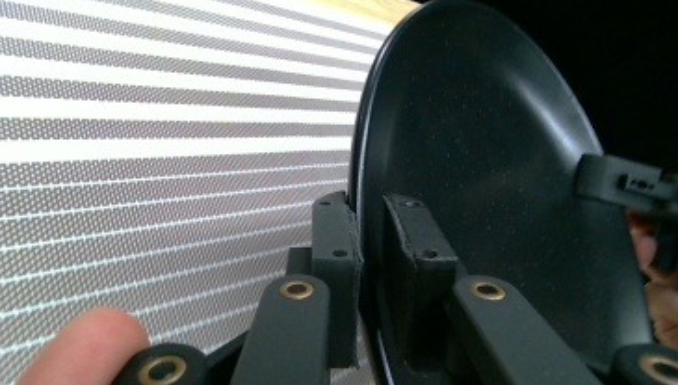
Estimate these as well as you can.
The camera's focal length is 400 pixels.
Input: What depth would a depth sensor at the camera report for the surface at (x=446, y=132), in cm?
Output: 18.3 cm
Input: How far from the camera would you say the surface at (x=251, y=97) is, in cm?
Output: 27.3 cm
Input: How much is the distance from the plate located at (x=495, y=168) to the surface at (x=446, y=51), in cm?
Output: 6.1 cm
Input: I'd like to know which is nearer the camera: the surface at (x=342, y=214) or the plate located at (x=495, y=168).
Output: The surface at (x=342, y=214)
